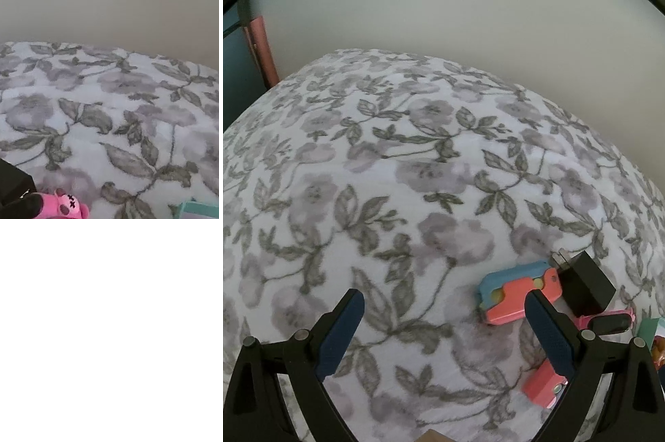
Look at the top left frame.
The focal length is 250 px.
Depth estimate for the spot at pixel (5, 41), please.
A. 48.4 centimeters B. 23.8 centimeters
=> A.
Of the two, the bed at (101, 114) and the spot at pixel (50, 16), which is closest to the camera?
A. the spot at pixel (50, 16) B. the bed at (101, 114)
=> B.
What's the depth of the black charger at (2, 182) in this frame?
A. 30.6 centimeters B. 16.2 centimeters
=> B.
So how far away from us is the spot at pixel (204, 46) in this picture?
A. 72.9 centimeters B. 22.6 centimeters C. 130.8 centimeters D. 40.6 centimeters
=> D.
